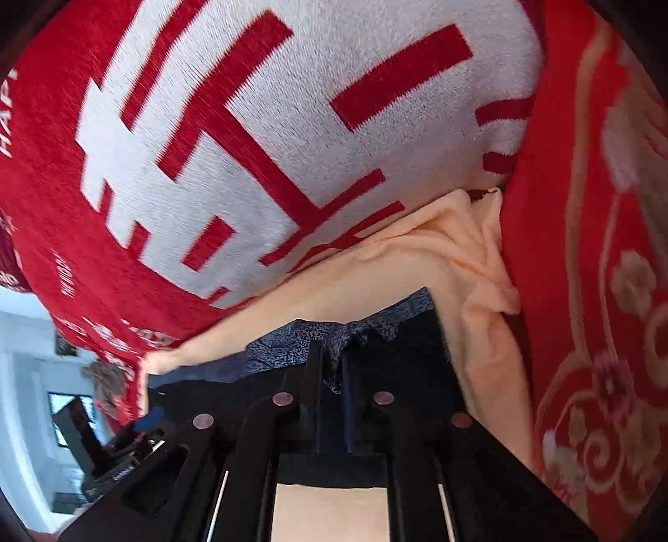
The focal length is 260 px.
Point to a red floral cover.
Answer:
(593,250)

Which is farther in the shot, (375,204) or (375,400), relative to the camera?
(375,204)

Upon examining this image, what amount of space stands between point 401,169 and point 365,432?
16.6 cm

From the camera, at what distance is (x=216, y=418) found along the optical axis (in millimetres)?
70

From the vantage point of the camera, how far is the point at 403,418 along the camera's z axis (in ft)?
0.232

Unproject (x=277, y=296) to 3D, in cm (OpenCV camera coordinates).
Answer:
(-6.0, 1.7, 29.4)

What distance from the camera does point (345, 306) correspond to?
0.245 m

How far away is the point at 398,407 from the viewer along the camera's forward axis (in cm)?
7.6

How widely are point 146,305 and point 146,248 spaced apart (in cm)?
13.4

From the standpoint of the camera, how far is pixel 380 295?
22.5 centimetres

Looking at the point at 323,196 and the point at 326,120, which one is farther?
the point at 323,196

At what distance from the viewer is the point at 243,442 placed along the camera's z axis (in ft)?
0.197

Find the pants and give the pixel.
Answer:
(376, 321)

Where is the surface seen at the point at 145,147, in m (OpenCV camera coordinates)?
(-0.121, -0.089, 0.120)

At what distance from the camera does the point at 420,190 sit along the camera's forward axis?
190 mm

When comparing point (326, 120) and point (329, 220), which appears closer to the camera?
point (326, 120)

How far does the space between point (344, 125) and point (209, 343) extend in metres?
0.371

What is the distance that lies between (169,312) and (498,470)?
37.3 centimetres

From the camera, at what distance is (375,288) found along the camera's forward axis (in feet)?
0.753
